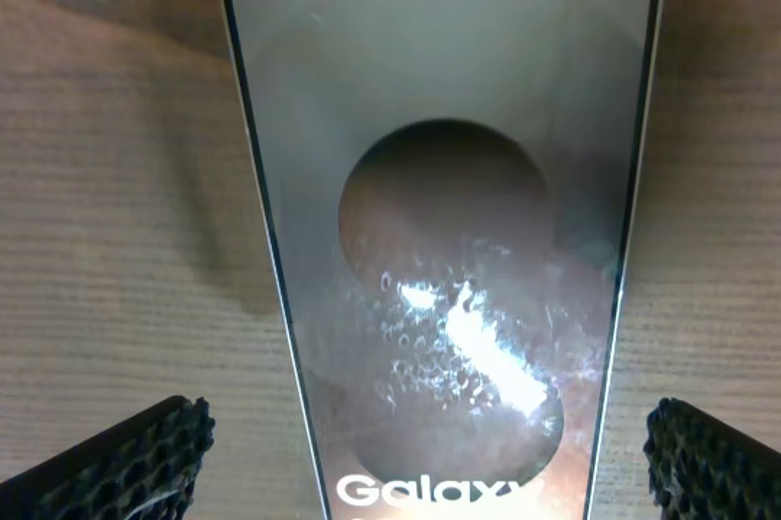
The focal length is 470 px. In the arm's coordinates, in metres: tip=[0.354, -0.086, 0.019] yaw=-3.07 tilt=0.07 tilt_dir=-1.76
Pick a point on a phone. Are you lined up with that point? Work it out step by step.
Phone: pixel (446, 113)
Where the gripper would land: (423, 366)
Error right in the picture ≈ 0.003 m
Error up in the picture ≈ 0.059 m
Picture right, in the arm's axes = (cos(yaw), sin(yaw)) = (cos(-3.07), sin(-3.07)) = (-0.997, -0.072)
Picture up, in the arm's axes = (-sin(yaw), cos(yaw)) = (0.072, -0.997)
Move = error right * picture right + error up * picture up = 0.003 * (-0.997, -0.072) + 0.059 * (0.072, -0.997) = (0.001, -0.059) m
Goal = tip + move = (0.354, -0.086) + (0.001, -0.059) = (0.355, -0.145) m
Distance to move = sqrt(0.001^2 + (-0.059)^2) = 0.059 m
Lined up (within 0.02 m)? 0.059 >= 0.02, so no
